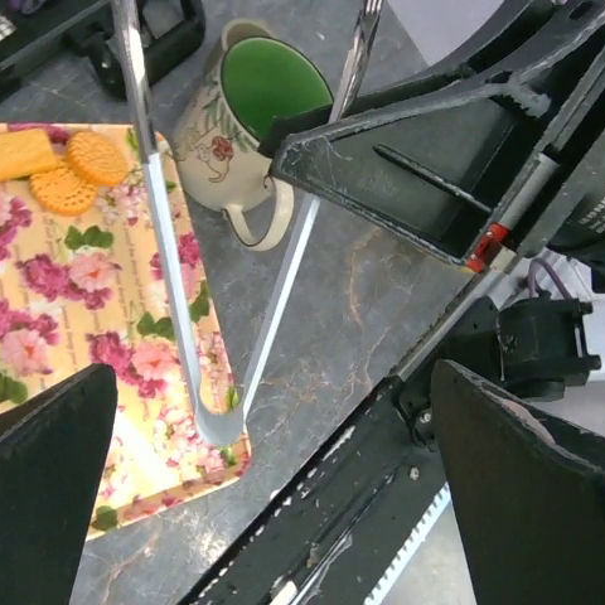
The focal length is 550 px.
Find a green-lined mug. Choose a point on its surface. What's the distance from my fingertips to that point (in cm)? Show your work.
Where the fingertips would meet: pixel (271, 372), depth: about 14.9 cm
Green-lined mug: pixel (264, 82), depth: about 42.6 cm
Ahead = object depth - fingertip depth = 42.6 - 14.9 = 27.7 cm
Right of the fingertips: about -0.9 cm
Down from the fingertips: about -19.2 cm
Distance = sqrt(ahead^2 + right^2 + down^2) = sqrt(27.7^2 + (-0.9)^2 + (-19.2)^2) = 33.7 cm
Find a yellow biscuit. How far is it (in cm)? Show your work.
Location: (15, 154)
Edge pixels: (8, 132), (17, 178)
Size in pixels = sqrt((17 - 8)^2 + (178 - 132)^2) = 47 px
Actual size: about 3.5 cm
Depth = focal length * actual size / size in pixels = 550 * 3.5 / 47 = 41.0 cm
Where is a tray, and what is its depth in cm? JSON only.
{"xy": [27, 289], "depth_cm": 38.1}
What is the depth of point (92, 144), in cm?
41.3
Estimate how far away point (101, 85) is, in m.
0.45
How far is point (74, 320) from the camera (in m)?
0.39
